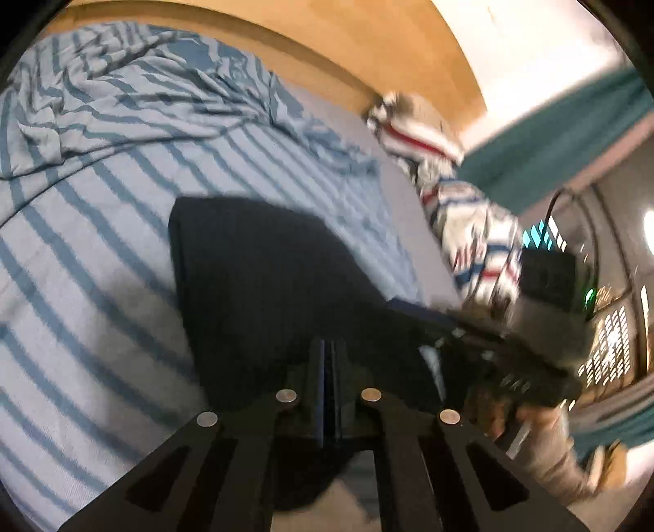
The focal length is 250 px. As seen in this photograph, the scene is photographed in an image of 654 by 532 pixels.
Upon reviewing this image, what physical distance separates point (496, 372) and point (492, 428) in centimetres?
10.1

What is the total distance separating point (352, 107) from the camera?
0.65 m

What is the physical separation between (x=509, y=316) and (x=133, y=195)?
36.5 cm

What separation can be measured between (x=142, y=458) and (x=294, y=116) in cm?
49.9

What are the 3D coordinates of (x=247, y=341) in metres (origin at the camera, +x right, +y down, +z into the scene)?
(-0.040, 0.032, 0.126)

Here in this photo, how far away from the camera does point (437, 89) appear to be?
2.048 feet

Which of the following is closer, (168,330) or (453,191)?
(168,330)

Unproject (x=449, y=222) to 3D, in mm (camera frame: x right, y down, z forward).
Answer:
(345, -160, 623)

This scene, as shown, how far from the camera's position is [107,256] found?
0.477 ft

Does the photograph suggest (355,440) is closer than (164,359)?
Yes

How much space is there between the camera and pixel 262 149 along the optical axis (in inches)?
12.85

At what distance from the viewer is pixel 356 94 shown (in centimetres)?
59.6

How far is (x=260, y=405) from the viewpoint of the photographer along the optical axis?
0.08m

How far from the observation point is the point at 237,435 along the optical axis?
0.06 metres

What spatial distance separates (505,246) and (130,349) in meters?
0.84

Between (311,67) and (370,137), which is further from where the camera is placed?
(370,137)

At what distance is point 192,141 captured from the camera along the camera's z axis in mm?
242

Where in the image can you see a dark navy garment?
[262,277]
